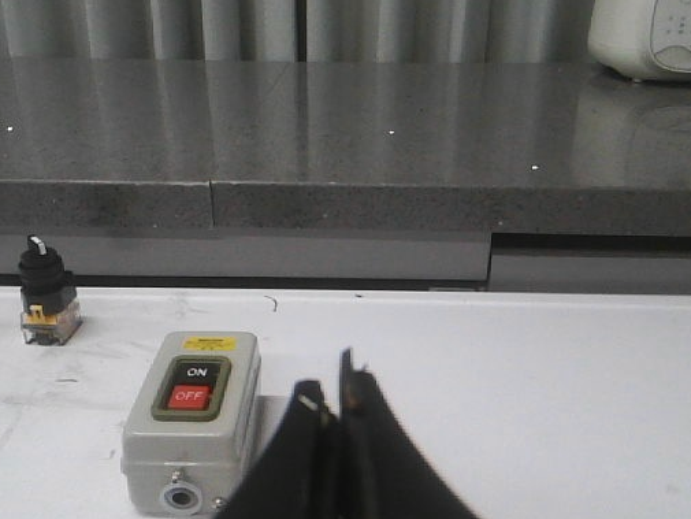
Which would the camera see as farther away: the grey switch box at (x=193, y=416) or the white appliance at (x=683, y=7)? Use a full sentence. In terms of distance to the camera, between the grey switch box at (x=193, y=416) and the white appliance at (x=683, y=7) the larger belongs to the white appliance.
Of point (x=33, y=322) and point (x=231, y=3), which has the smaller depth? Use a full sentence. When point (x=33, y=322) and point (x=231, y=3) are compared by distance to the camera, the closer is point (x=33, y=322).
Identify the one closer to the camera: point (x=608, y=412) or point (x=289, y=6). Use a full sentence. Out of point (x=608, y=412) and point (x=289, y=6), closest to the camera is point (x=608, y=412).
